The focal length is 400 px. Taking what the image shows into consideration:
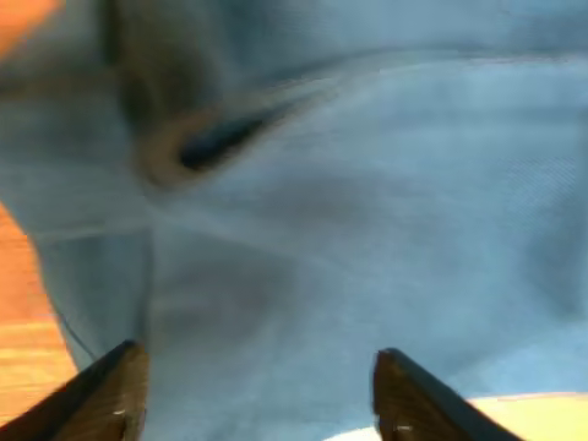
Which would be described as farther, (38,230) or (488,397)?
(488,397)

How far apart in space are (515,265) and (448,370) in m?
0.066

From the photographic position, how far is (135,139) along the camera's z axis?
0.145 metres

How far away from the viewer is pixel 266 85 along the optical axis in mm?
147

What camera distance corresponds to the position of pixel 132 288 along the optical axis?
16.8 cm

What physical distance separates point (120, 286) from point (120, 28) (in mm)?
101

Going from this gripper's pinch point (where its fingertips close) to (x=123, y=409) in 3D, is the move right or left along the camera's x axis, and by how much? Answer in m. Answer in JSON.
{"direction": "left", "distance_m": 0.027}

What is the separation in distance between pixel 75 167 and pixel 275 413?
155 mm

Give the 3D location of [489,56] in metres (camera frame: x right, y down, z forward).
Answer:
(0.075, -0.063, 0.158)

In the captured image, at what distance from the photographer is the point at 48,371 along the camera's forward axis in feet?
0.576

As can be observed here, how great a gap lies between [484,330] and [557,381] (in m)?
0.066

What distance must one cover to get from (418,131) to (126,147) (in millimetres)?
115

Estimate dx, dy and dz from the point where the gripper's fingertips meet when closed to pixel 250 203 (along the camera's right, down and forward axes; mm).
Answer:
(-10, -41, 68)

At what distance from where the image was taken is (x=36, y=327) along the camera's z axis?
16.6 cm

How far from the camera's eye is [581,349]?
22.7cm

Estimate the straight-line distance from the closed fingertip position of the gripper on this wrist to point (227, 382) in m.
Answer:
0.113

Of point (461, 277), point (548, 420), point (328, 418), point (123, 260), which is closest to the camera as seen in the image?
point (123, 260)

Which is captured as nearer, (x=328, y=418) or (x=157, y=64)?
(x=157, y=64)

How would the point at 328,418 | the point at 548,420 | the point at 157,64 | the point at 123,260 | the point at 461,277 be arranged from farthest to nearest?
1. the point at 548,420
2. the point at 328,418
3. the point at 461,277
4. the point at 123,260
5. the point at 157,64

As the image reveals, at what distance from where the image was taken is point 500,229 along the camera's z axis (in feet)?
0.618

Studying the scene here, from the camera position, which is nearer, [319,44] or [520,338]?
[319,44]

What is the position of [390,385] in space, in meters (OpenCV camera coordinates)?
(0.020, 0.035, 0.086)

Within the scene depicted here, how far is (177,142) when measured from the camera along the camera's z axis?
0.487ft

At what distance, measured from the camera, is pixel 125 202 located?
0.153m

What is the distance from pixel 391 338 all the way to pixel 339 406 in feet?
0.158

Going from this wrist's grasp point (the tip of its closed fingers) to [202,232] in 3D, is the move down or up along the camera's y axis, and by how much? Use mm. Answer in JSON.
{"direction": "up", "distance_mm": 29}

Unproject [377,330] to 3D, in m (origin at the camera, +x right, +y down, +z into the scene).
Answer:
(0.041, 0.054, 0.198)
